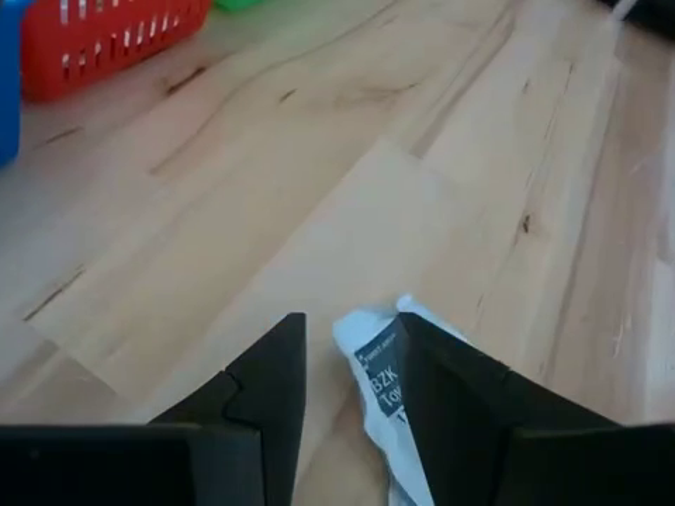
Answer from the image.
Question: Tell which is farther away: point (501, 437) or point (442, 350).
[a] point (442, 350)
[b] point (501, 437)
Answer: a

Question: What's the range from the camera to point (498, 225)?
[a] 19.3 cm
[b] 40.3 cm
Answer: a

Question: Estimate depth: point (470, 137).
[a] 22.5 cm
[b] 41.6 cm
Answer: a

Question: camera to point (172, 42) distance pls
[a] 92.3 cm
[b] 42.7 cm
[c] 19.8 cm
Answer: c

